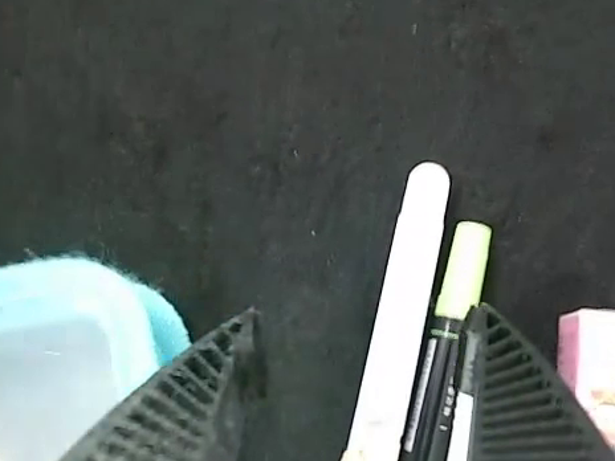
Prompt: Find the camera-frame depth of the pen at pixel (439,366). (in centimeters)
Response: 14.6 centimeters

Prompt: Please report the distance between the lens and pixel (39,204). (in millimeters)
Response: 182 millimeters

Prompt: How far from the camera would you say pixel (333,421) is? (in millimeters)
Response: 154 millimeters

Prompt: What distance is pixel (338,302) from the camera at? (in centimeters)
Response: 16.2 centimeters

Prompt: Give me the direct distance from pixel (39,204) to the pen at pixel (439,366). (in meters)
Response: 0.125 meters

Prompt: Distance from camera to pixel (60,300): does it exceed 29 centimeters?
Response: no

